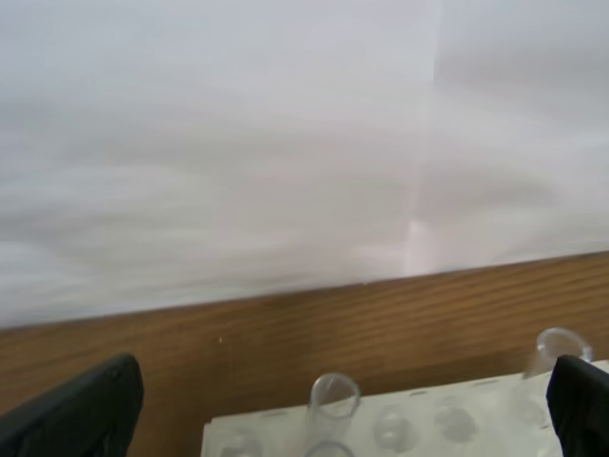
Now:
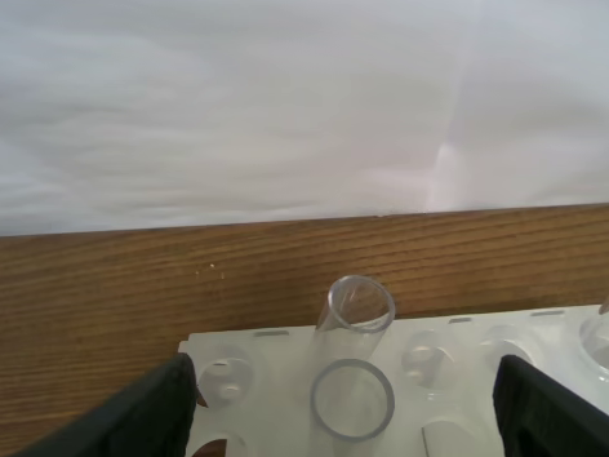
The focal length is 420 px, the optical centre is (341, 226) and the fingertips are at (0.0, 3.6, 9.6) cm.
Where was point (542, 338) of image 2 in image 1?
[482, 404]
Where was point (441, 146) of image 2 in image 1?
[411, 223]
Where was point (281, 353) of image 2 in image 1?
[283, 428]
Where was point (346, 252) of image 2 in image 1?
[336, 320]
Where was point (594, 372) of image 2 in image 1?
[523, 429]
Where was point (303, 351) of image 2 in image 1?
[299, 427]
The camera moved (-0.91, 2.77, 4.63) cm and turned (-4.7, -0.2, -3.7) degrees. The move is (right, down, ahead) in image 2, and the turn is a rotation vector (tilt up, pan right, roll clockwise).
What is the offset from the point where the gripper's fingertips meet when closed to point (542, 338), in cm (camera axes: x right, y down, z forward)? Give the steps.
Match in image 1: (482, 404)
Lens distortion: small
Without the rotation = (482, 404) rotated by (4.7, 0.2, 3.7) degrees = (469, 373)
Disparity in x = 469 - 542 = -73 px
Pixels from centre = 469 - 341 = 128 px
Depth = (focal length * move right - pixels from centre * move ahead) / disparity = (420 * (-0.91) - 128 * 4.63) / (-73) = (-382.2 - 592.64) / (-73) = -974.84 / (-73) = 13.4 cm
Right of the camera = (x - centre x) * depth / focal length = (542 - 341) * 13.4 / 420 = 6.4 cm
Down from the camera = (y - centre y) * depth / focal length = (338 - 226) * 13.4 / 420 = 3.6 cm
From the fingertips = (right, down, depth) - fingertips = (6.4, 3.6, 13.4) - (0.0, 3.6, 9.6) = (6.4, 0.0, 3.8) cm
If I closed now, would that point be between the fingertips? no
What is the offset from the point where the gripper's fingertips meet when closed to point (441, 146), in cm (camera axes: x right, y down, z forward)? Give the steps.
Match in image 1: (411, 223)
Lens distortion: small
Without the rotation = (411, 223) rotated by (4.7, 0.2, 3.7) degrees = (414, 193)
Disparity in y = 193 - 146 = 47 px
Pixels from centre = 193 - 226 = -33 px
Depth = (focal length * move down - pixels from centre * move ahead) / disparity = (420 * 2.77 - (-33) * 4.63) / 47 = (1163.4 - (-152.79)) / 47 = 1316.19 / 47 = 28.0 cm
Right of the camera = (x - centre x) * depth / focal length = (441 - 341) * 28.0 / 420 = 6.7 cm
Down from the camera = (y - centre y) * depth / focal length = (146 - 226) * 28.0 / 420 = -5.3 cm
From the fingertips = (right, down, depth) - fingertips = (6.7, -5.3, 28.0) - (0.0, 3.6, 9.6) = (6.7, -8.9, 18.4) cm
If I closed now, would that point be between the fingertips? no
